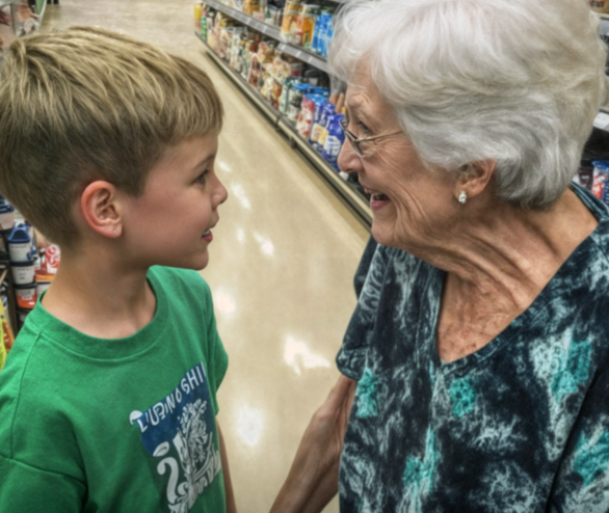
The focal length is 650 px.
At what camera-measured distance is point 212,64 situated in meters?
9.49

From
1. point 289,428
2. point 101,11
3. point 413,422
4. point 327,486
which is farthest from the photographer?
point 101,11

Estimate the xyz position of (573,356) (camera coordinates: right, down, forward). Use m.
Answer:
(0.38, 0.14, 0.92)

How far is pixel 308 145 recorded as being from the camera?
5429 mm

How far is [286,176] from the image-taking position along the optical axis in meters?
5.29

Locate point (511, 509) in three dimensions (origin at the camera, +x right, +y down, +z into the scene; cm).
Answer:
(31, 38, 96)

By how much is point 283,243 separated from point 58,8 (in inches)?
389

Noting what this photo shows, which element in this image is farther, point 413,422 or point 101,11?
point 101,11

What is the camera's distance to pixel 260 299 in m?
3.45

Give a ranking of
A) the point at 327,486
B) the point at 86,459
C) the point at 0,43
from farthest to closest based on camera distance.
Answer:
1. the point at 0,43
2. the point at 327,486
3. the point at 86,459

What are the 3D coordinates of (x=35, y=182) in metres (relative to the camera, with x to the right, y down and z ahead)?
(-0.39, -0.11, 0.94)

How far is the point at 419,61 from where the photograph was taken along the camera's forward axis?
93 centimetres

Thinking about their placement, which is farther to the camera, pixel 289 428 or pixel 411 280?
pixel 289 428

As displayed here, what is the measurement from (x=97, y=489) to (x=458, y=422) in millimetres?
544

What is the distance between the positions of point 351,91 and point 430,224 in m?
0.25

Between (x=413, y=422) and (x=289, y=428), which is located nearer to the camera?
(x=413, y=422)

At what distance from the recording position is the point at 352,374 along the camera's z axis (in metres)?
1.28

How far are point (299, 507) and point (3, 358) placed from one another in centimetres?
138

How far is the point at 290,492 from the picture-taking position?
4.42 ft

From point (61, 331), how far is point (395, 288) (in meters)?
0.59

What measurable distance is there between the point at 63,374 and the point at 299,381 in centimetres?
197

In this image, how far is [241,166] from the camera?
5.45 meters

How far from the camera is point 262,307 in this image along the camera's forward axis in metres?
3.37
